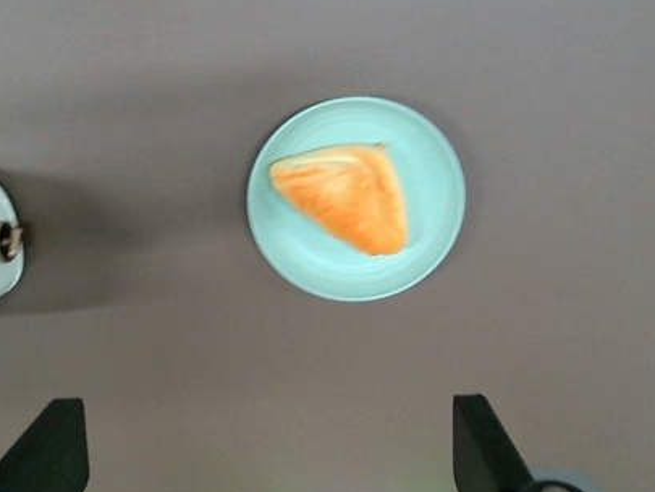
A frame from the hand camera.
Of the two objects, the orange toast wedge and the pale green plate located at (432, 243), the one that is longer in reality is the pale green plate.
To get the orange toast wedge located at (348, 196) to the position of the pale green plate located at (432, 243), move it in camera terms 83mm to the right, 46mm down and 42mm forward.
